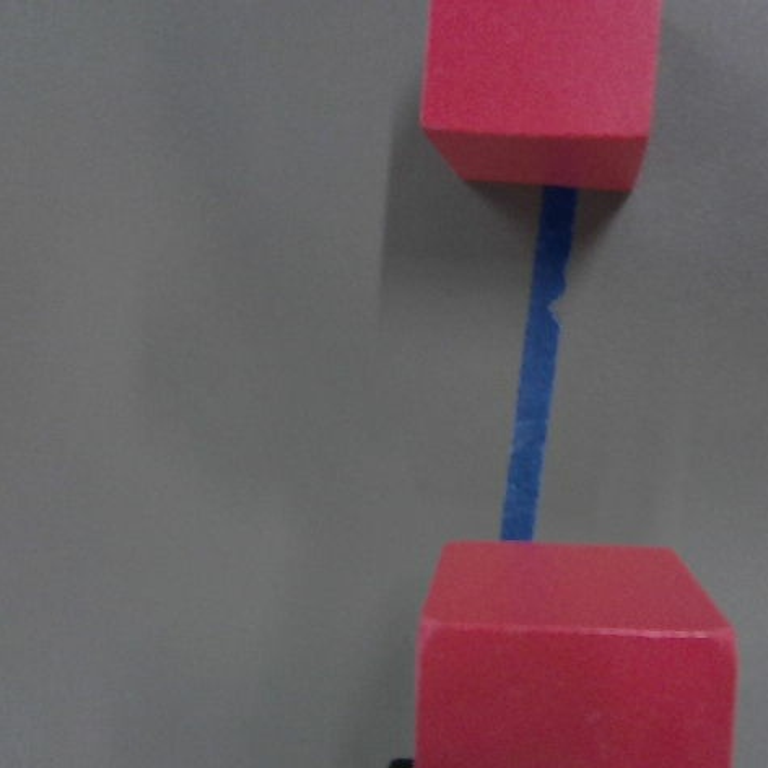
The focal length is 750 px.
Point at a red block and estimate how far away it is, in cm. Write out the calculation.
Position in the image: (575, 663)
Endpoints: (418, 662), (736, 662)
Span in the image = 736 − 418 = 318 px
True span ≈ 4.8 cm
Distance = focal length × true span / span in the image = 750 × 4.8 / 318 = 11.3 cm
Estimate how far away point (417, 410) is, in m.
0.221
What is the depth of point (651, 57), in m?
0.158
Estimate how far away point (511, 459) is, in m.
0.218
